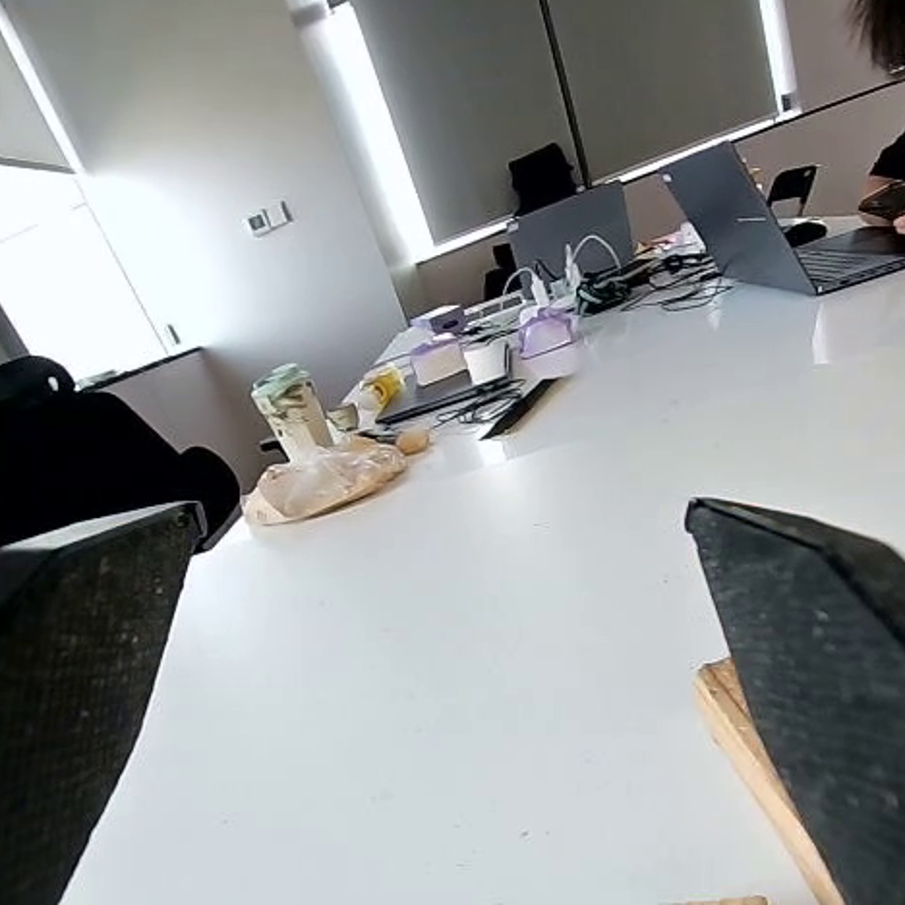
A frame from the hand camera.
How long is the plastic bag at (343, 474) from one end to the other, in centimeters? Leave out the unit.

20.7

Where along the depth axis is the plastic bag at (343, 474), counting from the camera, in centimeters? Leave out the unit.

71.4

